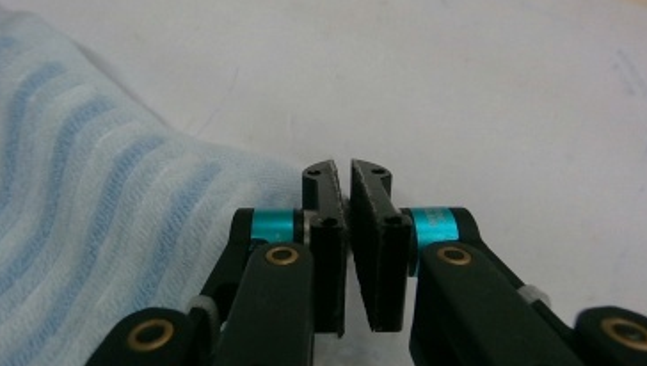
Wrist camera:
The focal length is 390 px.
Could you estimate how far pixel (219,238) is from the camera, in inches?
3.5 in
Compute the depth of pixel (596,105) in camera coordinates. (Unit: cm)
13.5 cm
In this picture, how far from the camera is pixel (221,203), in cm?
9.2 cm
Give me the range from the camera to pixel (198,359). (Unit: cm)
5.4 cm
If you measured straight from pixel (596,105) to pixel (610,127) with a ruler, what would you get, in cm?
0.9 cm
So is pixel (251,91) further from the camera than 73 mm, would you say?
Yes
